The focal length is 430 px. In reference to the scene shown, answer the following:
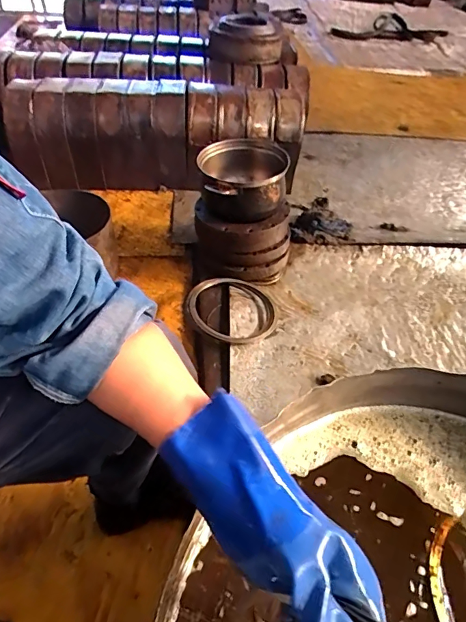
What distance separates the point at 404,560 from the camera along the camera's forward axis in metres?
0.449

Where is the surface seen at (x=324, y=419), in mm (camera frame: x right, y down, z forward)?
(114, 136, 545)

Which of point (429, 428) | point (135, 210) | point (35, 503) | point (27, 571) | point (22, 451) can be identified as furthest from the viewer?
point (135, 210)

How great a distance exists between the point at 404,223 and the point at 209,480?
1192mm

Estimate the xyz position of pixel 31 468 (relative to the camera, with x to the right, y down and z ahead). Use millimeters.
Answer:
(-199, 156, 429)

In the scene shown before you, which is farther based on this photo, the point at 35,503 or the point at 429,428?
the point at 35,503

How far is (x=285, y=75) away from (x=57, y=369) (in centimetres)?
163.0

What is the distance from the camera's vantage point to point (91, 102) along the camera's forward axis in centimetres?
134.5

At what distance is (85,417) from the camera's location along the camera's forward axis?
0.407 m

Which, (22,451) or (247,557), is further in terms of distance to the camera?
(22,451)

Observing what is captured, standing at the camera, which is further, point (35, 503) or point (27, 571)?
point (35, 503)

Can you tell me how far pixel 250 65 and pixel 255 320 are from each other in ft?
3.774

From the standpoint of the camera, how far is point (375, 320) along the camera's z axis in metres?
1.052

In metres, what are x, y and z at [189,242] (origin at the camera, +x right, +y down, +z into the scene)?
(-0.122, -0.192, 1.216)

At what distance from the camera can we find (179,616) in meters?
0.402

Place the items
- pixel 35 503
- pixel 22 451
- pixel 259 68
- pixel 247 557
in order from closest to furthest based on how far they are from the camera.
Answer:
pixel 247 557 < pixel 22 451 < pixel 35 503 < pixel 259 68

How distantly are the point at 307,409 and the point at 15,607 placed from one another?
540mm

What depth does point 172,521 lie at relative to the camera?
0.716 metres

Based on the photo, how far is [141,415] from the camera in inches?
13.67

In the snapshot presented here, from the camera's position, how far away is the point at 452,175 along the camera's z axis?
1622 mm

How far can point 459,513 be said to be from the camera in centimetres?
48.2

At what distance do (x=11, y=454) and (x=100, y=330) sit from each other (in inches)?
6.81

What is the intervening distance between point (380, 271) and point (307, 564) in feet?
3.188
